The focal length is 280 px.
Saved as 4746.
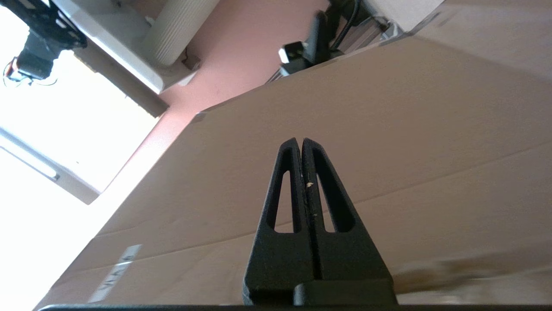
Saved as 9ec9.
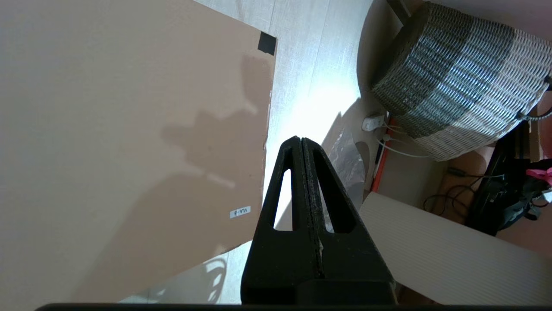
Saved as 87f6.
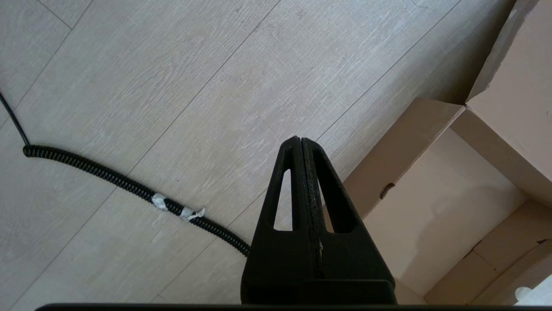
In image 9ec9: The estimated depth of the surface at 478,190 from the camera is 102.4 cm.
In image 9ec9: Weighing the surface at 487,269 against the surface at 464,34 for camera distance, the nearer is the surface at 464,34.
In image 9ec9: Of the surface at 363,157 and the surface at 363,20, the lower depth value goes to the surface at 363,20.
